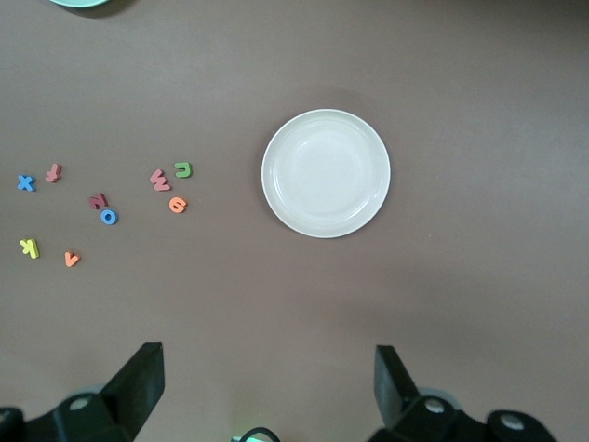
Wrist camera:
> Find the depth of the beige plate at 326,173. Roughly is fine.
about 0.58 meters
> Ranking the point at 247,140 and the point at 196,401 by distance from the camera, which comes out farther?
the point at 196,401
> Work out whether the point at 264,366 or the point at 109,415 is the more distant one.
the point at 264,366
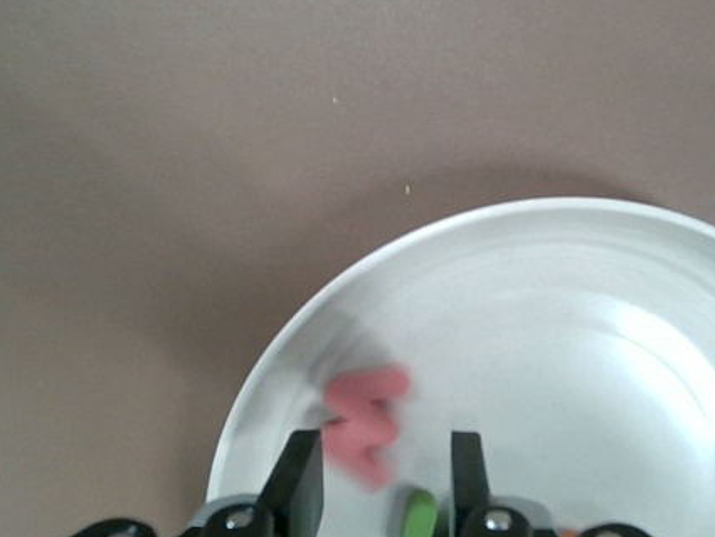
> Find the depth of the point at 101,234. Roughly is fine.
about 0.20 meters
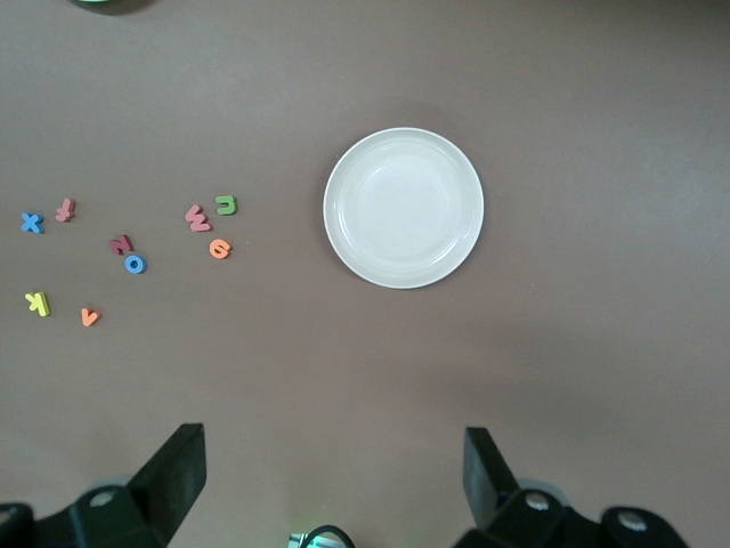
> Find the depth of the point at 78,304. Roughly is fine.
about 0.62 meters
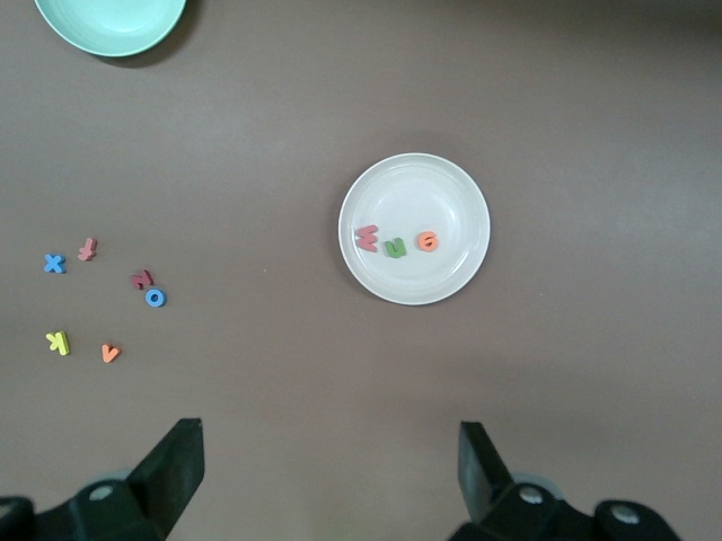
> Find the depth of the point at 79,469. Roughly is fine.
about 0.64 meters
